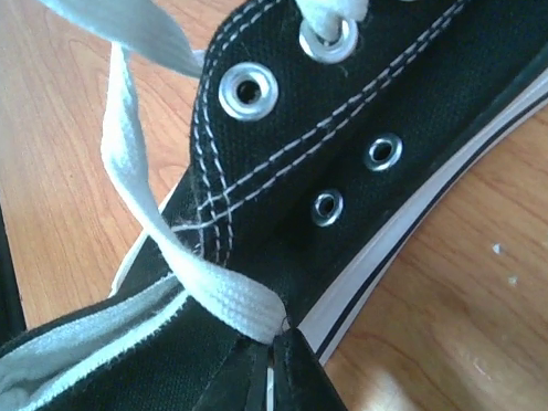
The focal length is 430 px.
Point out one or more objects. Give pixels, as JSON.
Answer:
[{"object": "white lace", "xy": [231, 305]}]

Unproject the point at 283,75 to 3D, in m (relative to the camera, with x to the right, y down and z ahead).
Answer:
(0.002, -0.022, 0.073)

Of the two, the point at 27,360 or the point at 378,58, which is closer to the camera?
the point at 378,58

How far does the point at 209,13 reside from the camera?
0.202 metres

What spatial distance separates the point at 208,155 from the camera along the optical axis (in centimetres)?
7.5

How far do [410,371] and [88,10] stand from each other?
104mm

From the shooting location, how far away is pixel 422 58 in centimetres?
8.2

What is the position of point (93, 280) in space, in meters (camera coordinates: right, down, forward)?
(-0.087, 0.036, 0.206)

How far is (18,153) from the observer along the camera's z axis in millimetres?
310

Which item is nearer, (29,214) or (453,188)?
(453,188)

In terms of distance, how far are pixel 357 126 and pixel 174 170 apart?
0.122m

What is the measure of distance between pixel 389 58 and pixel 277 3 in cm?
2.1

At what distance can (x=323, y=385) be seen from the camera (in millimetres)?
66

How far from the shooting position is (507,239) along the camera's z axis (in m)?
0.102

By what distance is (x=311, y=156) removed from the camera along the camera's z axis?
0.079m

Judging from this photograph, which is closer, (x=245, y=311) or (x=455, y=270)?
(x=245, y=311)

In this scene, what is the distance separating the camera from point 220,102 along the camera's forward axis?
0.074 m

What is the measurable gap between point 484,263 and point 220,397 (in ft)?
0.237
